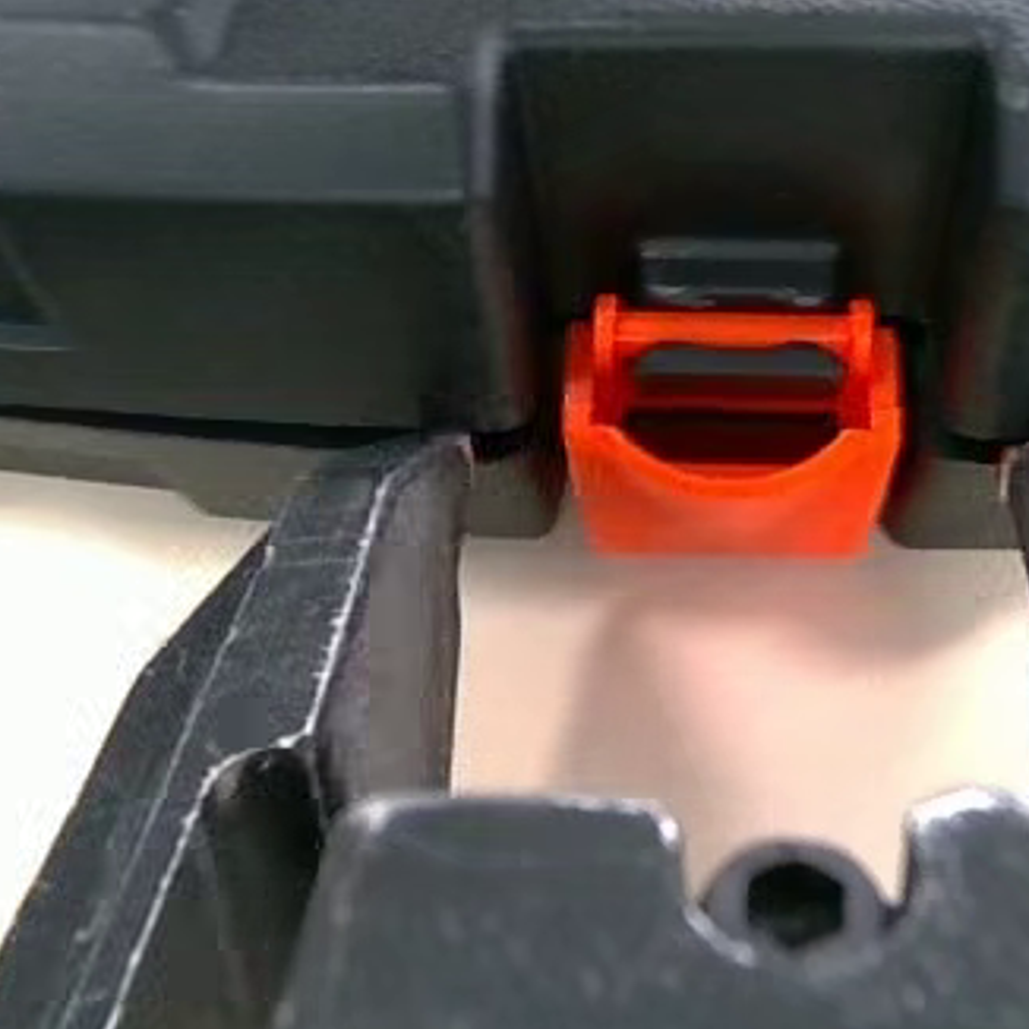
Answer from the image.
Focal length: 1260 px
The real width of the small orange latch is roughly 3 centimeters.
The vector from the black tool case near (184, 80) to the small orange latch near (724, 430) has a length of 5 centimeters.
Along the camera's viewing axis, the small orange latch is 10 centimeters out.
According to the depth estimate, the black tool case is 8 centimeters from the camera.
